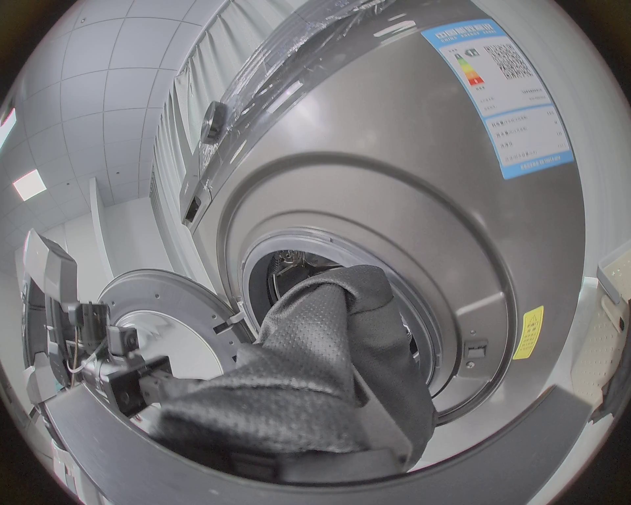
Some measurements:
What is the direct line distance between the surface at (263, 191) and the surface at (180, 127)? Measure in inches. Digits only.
69.1
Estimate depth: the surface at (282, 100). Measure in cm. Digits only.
11.7
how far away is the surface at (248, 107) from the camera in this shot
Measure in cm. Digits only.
13.1
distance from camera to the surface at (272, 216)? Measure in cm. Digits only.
19.1
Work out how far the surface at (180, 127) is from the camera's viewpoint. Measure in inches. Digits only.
40.9
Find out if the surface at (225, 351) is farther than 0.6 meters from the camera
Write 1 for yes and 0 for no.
0
